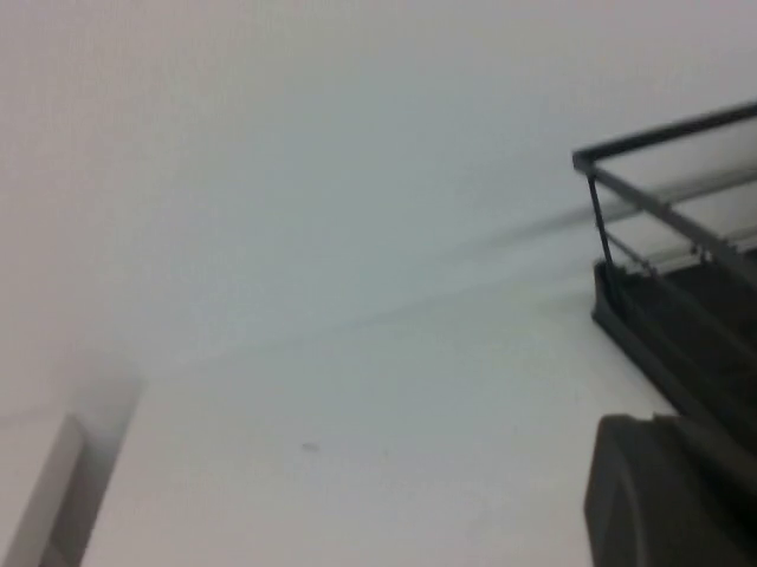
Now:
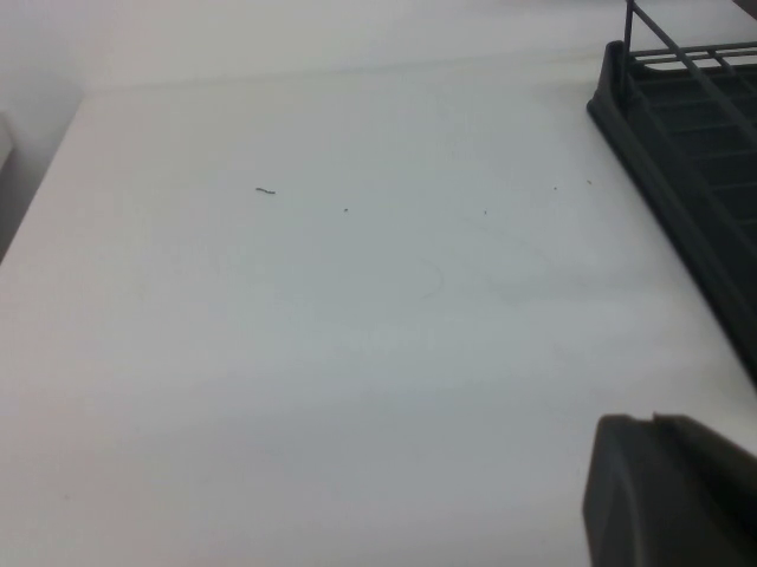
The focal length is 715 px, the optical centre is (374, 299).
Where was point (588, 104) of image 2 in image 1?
[591, 313]
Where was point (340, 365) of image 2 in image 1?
out of view
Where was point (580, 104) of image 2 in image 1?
[584, 313]
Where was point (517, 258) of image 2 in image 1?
[555, 480]
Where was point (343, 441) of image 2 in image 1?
out of view
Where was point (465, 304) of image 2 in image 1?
[514, 538]
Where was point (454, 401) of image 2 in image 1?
out of view
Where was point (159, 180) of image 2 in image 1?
[215, 458]
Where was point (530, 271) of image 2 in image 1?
[570, 492]
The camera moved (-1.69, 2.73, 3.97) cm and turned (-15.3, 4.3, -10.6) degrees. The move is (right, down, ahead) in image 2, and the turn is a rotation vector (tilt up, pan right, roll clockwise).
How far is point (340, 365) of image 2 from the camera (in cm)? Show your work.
In image 1: out of view, so can't triangulate
Depth by eye ≈ 33.2 cm
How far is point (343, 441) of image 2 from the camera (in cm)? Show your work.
In image 1: out of view, so can't triangulate
Depth by eye ≈ 30.0 cm
